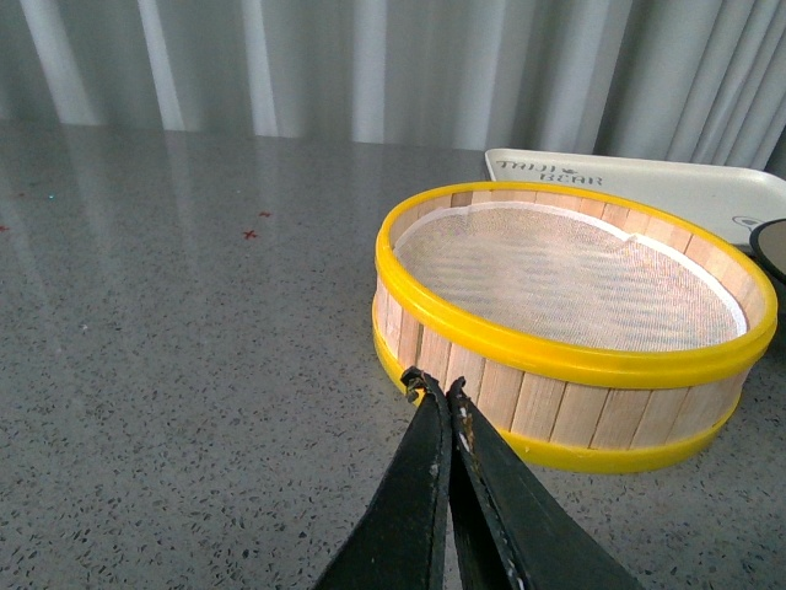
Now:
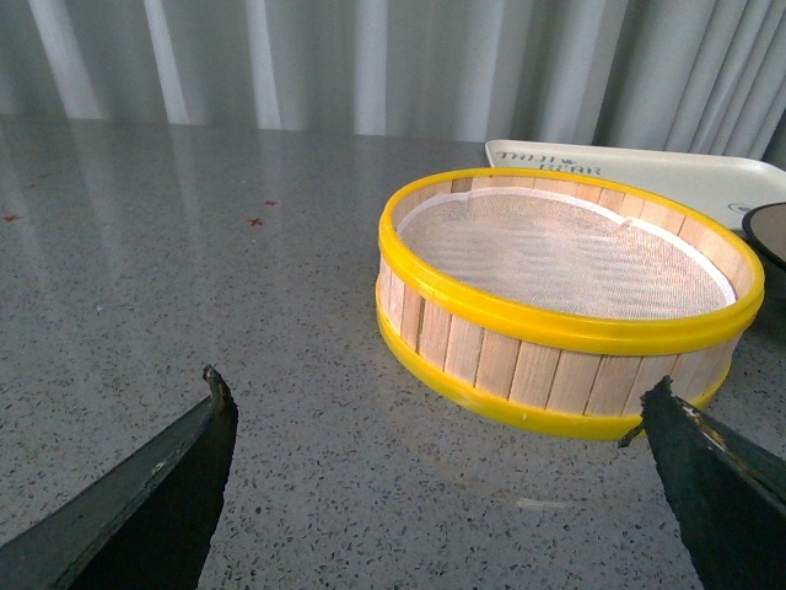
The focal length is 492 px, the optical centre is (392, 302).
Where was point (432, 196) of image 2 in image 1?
[431, 210]
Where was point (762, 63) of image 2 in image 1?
[765, 72]
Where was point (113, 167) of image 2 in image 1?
[106, 175]
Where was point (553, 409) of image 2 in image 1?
[557, 442]
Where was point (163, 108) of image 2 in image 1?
[159, 114]
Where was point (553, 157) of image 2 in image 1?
[554, 167]
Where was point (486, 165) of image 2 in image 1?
[487, 176]
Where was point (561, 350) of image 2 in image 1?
[567, 383]
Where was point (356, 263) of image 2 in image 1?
[353, 279]
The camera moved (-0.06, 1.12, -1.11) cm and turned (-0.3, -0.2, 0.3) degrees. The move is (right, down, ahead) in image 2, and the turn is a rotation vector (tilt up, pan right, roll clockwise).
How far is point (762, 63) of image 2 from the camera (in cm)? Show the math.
Match in image 1: (765, 72)
Lens distortion: small
With the camera's turn undone = (765, 72) rotated by (0.3, 0.2, -0.3) degrees = (767, 66)
Parallax in x = 767 - 762 = 5 px, too small to triangulate
Depth ≈ 64.4 cm
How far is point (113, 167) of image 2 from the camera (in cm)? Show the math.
Match in image 1: (106, 175)
Lens distortion: small
With the camera's turn undone = (106, 175) rotated by (0.3, 0.2, -0.3) degrees = (107, 174)
Parallax in y = 174 - 167 = 7 px, too small to triangulate
Depth ≈ 56.4 cm
